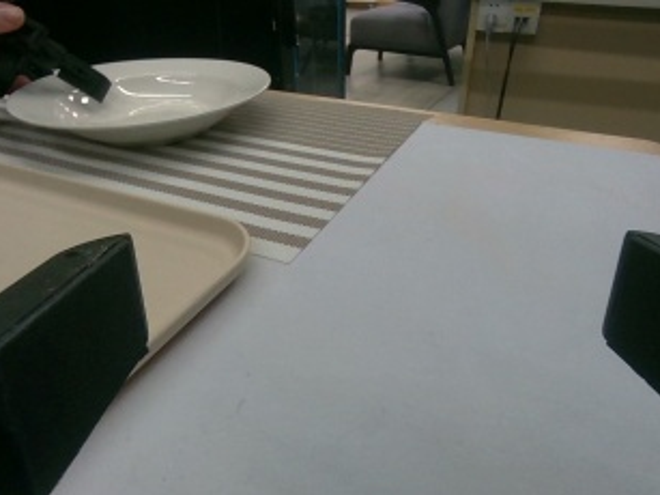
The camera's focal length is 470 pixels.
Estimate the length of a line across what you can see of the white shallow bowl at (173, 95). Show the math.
Real size ≈ 18.9 cm
Edges: (9, 110), (256, 95)
Apparent size = sqrt((256 - 9)^2 + (110 - 95)^2) = 247 px
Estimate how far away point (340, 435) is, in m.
0.161
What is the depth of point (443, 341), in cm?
19.9
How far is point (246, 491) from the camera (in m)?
0.145
